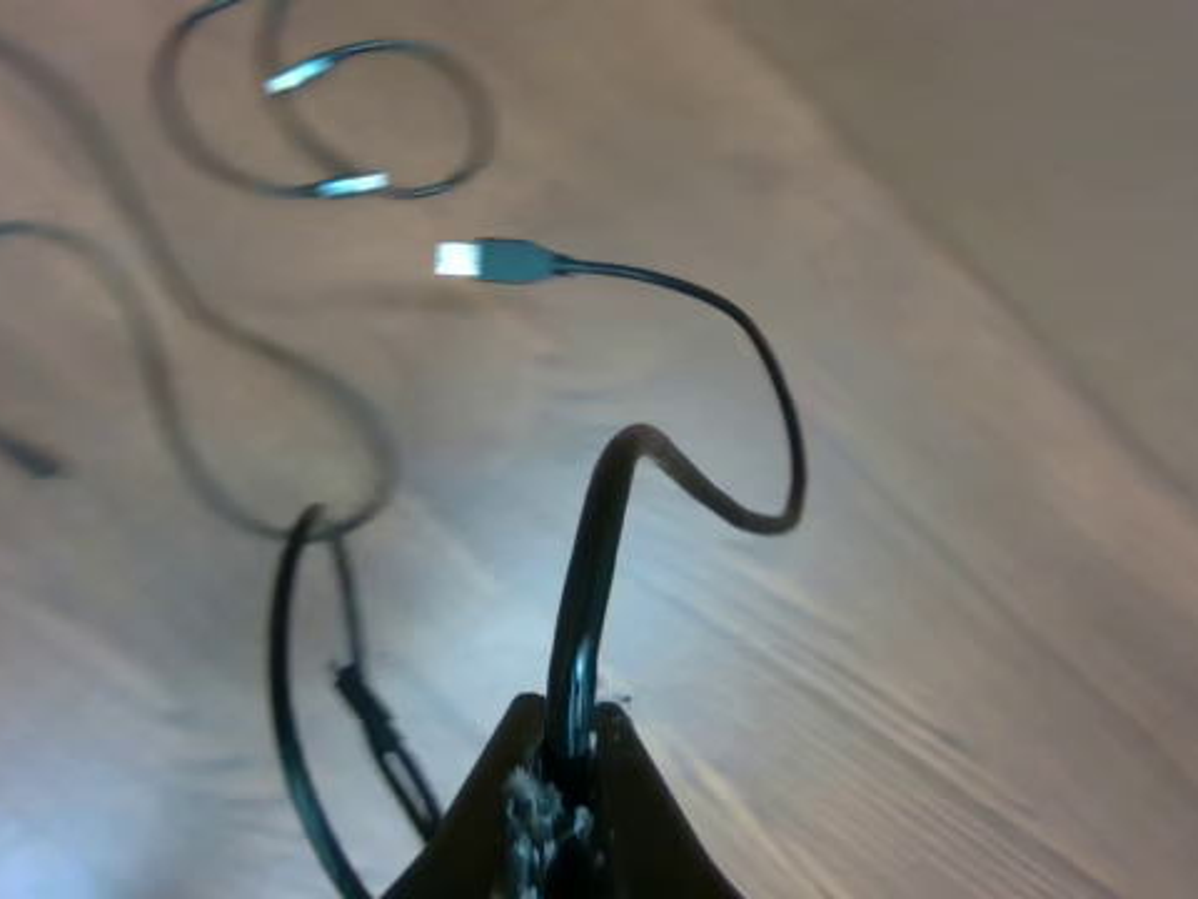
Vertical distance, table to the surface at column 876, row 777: 0.0 inches
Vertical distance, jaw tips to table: 14.9 inches
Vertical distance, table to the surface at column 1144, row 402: 1.1 inches
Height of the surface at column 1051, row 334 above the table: 0.6 inches
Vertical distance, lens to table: 18.7 inches
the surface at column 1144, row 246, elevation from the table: 2.8 inches
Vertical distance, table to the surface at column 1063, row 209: 2.3 inches
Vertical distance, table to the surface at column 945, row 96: 2.1 inches
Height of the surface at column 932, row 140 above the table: 1.5 inches
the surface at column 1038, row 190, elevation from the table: 2.2 inches
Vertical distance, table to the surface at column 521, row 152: 0.0 inches
